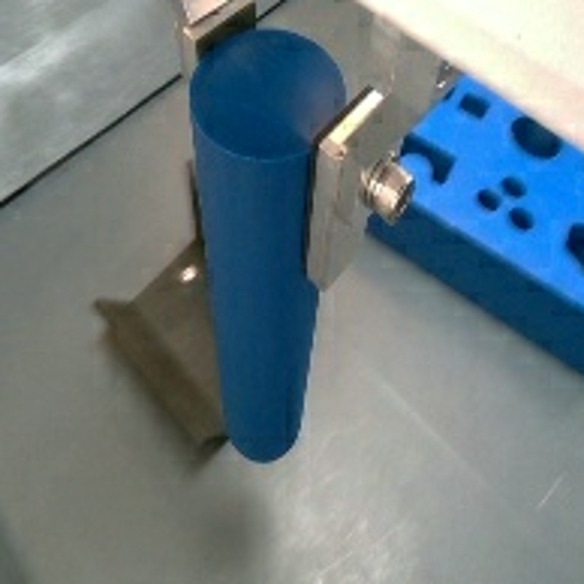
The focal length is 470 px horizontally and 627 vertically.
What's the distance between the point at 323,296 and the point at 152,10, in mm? 307mm
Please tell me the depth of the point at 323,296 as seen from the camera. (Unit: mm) 399mm
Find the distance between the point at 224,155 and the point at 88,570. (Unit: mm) 269mm
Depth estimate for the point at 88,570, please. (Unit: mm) 292mm
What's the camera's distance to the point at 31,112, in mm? 429mm
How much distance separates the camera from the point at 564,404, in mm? 370mm
